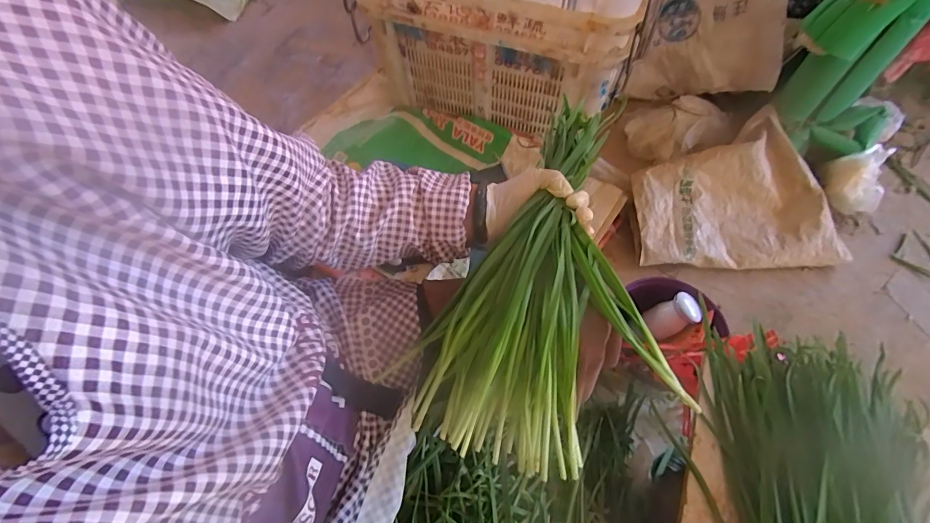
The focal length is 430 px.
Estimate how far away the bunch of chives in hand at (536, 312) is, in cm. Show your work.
Opposite edges: (564, 98), (564, 480)
Physical size ~ 41.0 cm
Size in pixels = 480 - 98 = 382 px
Distance = focal length * physical size / size in pixels = 430 * 41.0 / 382 = 46.2 cm
